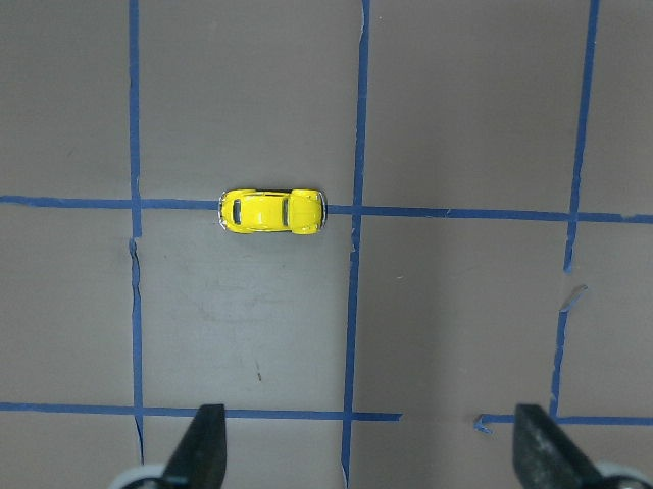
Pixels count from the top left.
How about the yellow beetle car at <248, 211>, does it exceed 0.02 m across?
yep
